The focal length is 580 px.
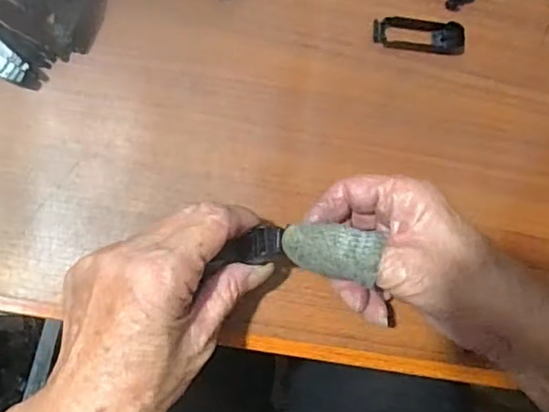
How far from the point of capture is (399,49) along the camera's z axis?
1.198 ft

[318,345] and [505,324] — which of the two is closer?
[505,324]

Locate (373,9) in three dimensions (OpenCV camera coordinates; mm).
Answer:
(62, -125, 363)

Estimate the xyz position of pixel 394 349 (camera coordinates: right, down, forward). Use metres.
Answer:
(0.071, 0.084, 0.343)

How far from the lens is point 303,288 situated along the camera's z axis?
0.337 meters

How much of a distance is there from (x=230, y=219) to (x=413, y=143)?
0.148 m

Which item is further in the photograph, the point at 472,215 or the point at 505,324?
the point at 472,215

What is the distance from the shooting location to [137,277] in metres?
0.246

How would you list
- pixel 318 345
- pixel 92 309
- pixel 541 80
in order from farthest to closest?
pixel 541 80 > pixel 318 345 > pixel 92 309

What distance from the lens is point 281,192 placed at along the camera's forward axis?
13.36 inches

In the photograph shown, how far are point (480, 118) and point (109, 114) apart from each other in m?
0.230

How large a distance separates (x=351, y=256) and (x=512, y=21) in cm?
21.7

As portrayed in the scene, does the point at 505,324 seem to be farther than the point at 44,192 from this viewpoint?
No

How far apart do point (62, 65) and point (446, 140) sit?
0.777 ft

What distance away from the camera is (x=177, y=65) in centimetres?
34.0

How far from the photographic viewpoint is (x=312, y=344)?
0.334m

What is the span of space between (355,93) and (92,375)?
0.728ft

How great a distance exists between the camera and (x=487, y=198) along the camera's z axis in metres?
0.361

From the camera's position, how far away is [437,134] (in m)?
0.363

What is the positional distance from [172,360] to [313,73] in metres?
0.193

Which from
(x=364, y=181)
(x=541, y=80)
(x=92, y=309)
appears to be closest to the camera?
(x=92, y=309)

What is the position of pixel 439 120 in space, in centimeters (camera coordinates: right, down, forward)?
(10.4, -5.4, 36.5)

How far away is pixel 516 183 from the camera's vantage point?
0.368 meters
